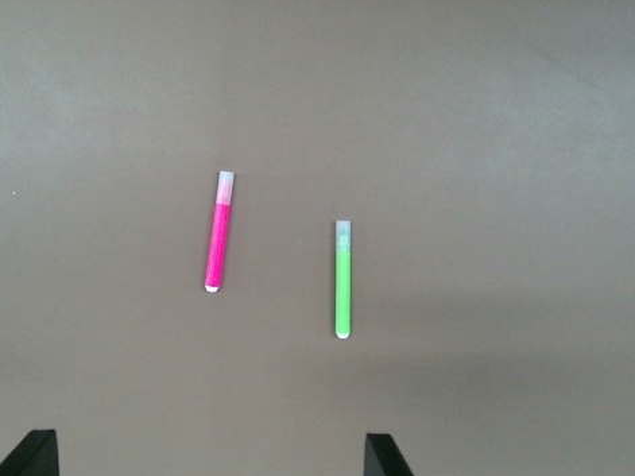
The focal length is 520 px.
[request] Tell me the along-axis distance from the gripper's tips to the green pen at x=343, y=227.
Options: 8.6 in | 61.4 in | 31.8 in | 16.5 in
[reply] 16.5 in
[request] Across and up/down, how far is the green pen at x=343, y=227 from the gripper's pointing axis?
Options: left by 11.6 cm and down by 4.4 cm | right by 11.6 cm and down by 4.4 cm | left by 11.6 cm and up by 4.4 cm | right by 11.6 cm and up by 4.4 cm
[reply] right by 11.6 cm and up by 4.4 cm
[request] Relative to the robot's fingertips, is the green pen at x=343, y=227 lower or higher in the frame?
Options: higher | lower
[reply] higher
